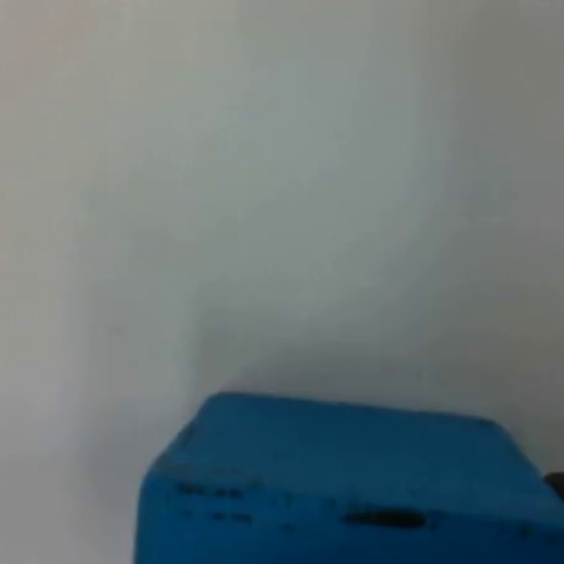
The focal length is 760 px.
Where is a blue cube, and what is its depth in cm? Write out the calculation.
Location: (355, 503)
Endpoints: (139, 496), (557, 496)
Apparent size = 557 - 139 = 418 px
Actual size: about 5.3 cm
Depth = focal length * actual size / apparent size = 760 * 5.3 / 418 = 9.6 cm
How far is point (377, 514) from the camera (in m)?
0.092
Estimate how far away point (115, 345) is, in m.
0.140
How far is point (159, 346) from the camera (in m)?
0.139
